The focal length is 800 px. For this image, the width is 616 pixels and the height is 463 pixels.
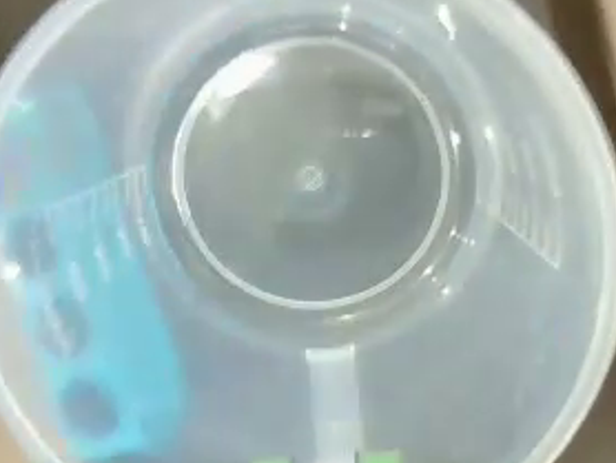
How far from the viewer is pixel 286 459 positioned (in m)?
0.150

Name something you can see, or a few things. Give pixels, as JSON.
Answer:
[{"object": "beaker", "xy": [295, 191]}, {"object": "rack", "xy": [85, 393]}]

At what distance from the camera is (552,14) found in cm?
32.7

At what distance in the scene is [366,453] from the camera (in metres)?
0.148

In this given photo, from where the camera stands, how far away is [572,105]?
0.346ft

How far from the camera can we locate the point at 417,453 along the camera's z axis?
0.143 m
